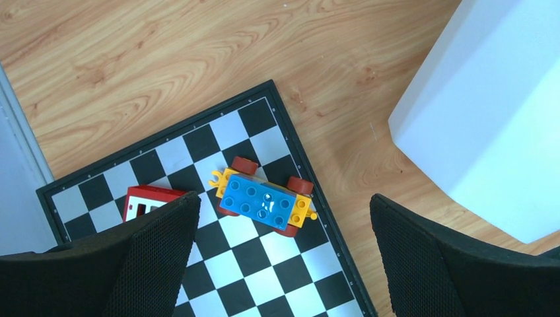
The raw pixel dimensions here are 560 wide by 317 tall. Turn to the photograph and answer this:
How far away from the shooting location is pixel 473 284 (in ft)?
0.218

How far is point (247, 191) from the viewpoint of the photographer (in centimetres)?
25.7

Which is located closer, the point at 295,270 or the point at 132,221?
the point at 132,221

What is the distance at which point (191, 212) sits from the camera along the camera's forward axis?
135 mm

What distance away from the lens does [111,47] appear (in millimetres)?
357

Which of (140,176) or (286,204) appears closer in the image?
(286,204)

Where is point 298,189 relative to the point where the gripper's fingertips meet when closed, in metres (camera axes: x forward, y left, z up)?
(0.147, -0.015, -0.011)

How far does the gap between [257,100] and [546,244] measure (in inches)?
14.58

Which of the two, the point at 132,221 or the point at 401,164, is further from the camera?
the point at 401,164

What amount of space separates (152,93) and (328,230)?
270 millimetres

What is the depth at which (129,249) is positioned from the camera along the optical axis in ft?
0.271

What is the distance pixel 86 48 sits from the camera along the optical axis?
35.9 cm

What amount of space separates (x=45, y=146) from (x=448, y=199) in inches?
19.80

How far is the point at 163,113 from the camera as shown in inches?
13.88

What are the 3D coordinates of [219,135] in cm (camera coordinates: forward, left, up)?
(32.8, 7.5, 3.0)

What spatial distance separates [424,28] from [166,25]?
0.312 metres

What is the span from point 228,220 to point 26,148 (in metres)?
0.284

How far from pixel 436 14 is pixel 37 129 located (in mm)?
516

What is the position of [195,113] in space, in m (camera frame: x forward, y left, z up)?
(0.350, 0.110, 0.059)

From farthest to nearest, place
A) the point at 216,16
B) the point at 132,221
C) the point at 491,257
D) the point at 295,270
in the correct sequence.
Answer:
the point at 216,16 > the point at 295,270 > the point at 132,221 > the point at 491,257

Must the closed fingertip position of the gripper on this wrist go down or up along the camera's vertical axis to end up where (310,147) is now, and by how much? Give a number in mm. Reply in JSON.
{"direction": "up", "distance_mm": 35}

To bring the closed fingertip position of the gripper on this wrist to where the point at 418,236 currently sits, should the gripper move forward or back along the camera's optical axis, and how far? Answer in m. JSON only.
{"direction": "back", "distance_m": 0.055}

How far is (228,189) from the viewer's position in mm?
258

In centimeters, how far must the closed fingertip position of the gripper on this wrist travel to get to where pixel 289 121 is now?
18.4

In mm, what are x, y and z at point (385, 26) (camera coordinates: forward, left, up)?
(335, -119, 160)

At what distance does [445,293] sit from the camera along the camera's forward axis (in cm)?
7.8

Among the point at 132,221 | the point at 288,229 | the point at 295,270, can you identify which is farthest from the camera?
the point at 295,270
